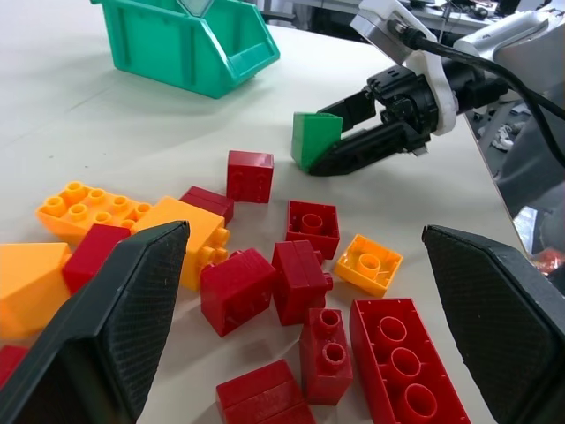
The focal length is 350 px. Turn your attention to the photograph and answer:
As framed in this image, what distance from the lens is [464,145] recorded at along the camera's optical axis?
37.1 centimetres

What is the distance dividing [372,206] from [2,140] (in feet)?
0.950

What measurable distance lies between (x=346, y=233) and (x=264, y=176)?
0.066 m

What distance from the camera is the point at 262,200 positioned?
0.246 metres

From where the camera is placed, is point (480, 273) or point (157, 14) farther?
point (157, 14)

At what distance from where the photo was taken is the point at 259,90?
1.356ft

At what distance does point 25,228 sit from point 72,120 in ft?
0.470

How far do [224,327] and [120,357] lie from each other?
106mm

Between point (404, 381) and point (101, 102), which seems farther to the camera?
point (101, 102)

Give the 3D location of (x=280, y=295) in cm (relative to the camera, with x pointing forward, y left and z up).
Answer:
(17.7, 0.1, -4.2)

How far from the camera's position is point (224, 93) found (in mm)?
382

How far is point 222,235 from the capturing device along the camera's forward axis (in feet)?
0.619

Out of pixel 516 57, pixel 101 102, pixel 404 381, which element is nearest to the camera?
pixel 404 381

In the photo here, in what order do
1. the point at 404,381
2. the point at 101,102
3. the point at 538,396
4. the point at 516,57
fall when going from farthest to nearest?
the point at 101,102 → the point at 516,57 → the point at 404,381 → the point at 538,396

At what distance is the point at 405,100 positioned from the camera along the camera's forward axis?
0.260m

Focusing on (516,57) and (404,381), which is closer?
(404,381)

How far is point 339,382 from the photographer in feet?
0.446

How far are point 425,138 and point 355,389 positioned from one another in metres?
0.194

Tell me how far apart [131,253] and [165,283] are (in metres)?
0.013

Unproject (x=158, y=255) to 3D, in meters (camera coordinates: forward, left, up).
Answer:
(0.079, 0.028, -0.010)

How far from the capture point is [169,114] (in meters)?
0.339

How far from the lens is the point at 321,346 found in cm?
14.4

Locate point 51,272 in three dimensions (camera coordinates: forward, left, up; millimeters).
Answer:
(146, 98, -25)
